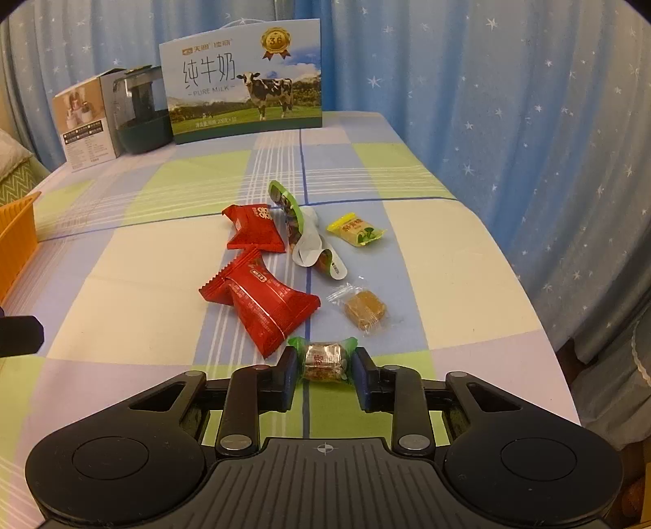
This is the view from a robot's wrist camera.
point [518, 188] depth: 67.3 centimetres
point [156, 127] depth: 43.6 centimetres
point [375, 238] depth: 24.3 centimetres
